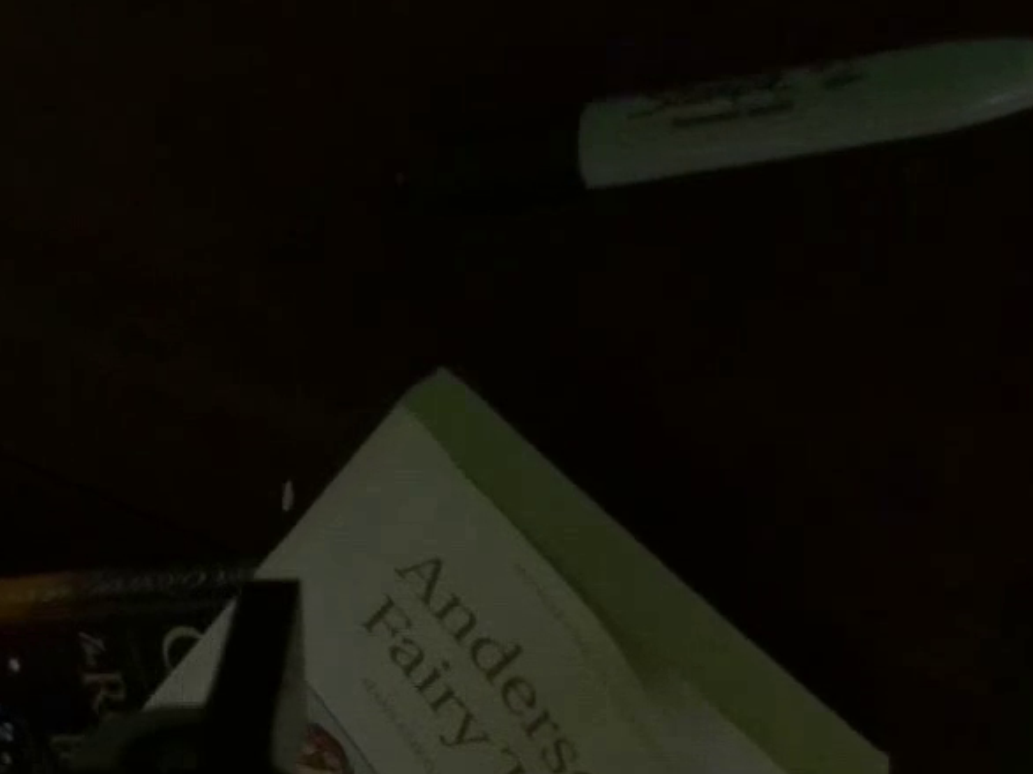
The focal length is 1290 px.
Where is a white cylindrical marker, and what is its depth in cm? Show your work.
Pixel: (808, 113)
Endpoints: (719, 81), (733, 166)
Span in pixels = √((733 − 719)² + (166 − 81)²) = 86 px
True span ≈ 1.8 cm
Depth = focal length × true span ÷ span in pixels = 1290 × 1.8 ÷ 86 = 27.0 cm
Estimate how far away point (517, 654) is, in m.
0.26
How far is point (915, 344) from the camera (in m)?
0.27
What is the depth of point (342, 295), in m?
0.33
